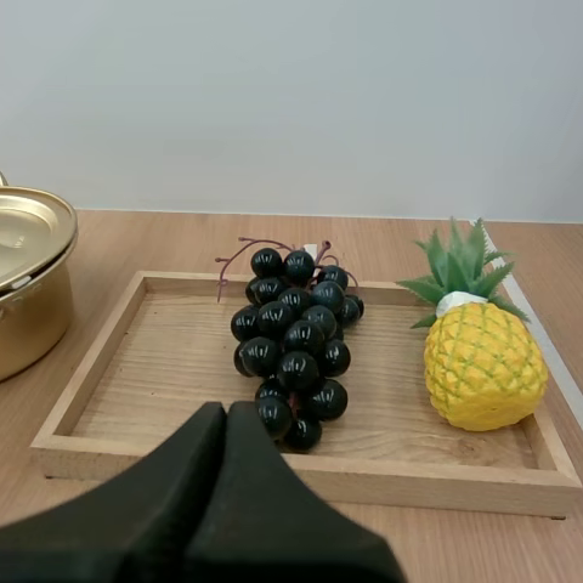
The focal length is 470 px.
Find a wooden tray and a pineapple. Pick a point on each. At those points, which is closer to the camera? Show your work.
Wooden tray: pixel (159, 358), depth ≈ 30.1 cm
Pineapple: pixel (486, 369), depth ≈ 22.1 cm
Compare the depths: 22.1 < 30.1
Closer: pineapple
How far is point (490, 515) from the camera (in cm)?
22.4
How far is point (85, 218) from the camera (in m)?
0.481
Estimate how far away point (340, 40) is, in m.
0.386
